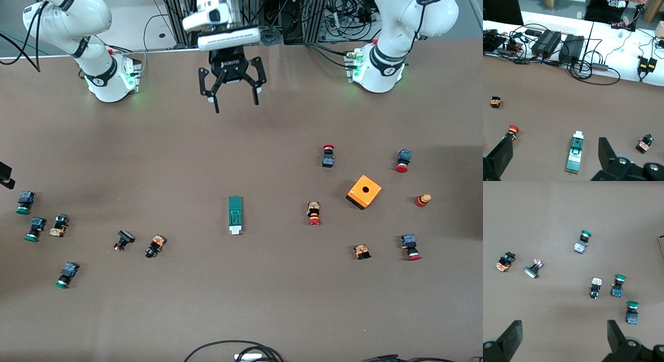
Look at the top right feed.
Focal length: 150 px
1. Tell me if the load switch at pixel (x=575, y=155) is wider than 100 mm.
No
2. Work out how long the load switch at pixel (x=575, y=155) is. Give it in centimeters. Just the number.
14
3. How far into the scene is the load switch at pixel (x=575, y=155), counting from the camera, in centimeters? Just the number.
51
